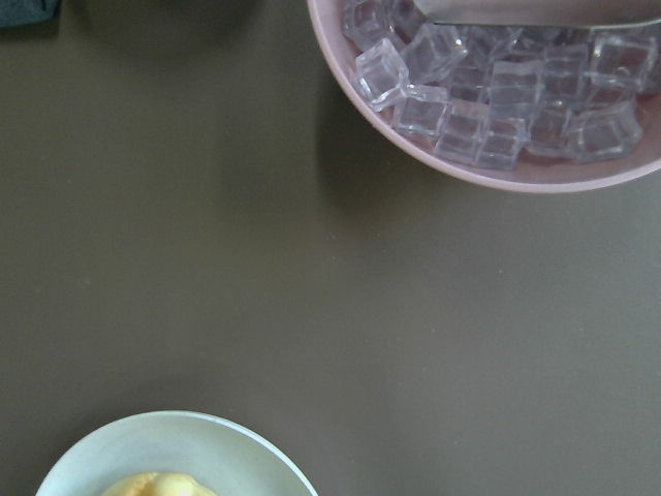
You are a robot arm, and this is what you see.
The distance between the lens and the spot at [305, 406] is 341 mm.
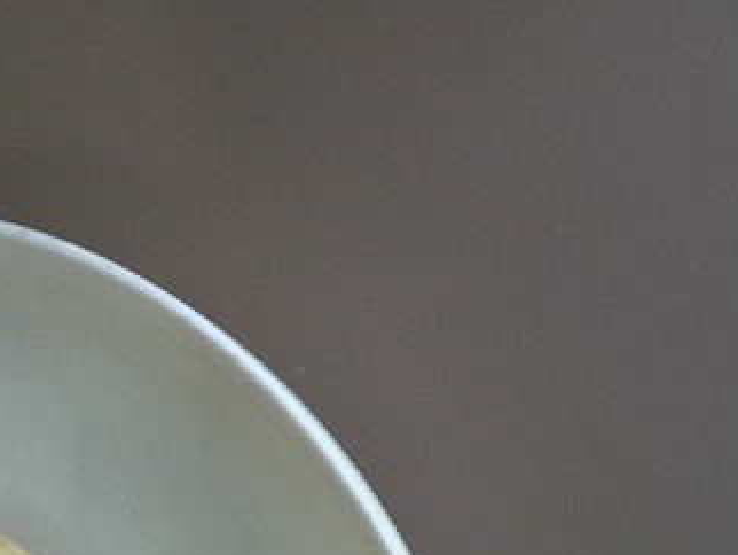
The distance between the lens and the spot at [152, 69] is 197 mm.
